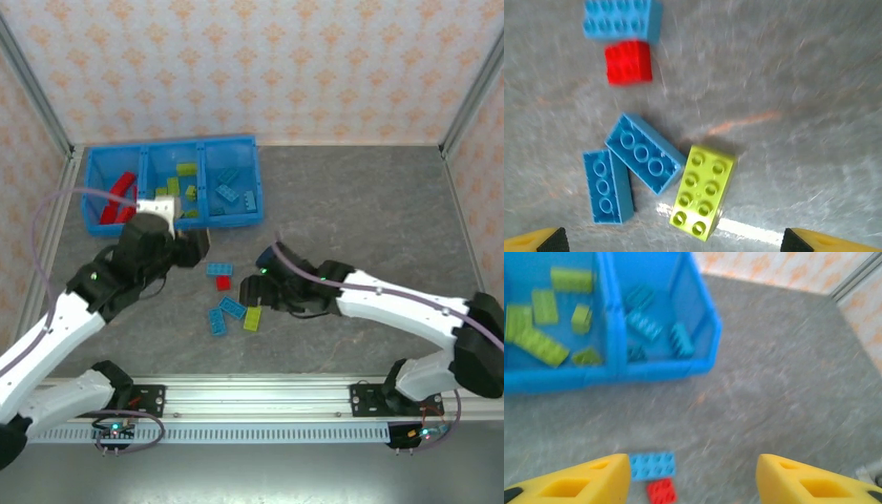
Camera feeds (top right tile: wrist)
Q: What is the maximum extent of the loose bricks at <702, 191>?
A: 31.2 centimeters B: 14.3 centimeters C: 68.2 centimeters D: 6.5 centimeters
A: D: 6.5 centimeters
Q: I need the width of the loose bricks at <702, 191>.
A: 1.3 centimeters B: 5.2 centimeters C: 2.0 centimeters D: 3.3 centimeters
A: D: 3.3 centimeters
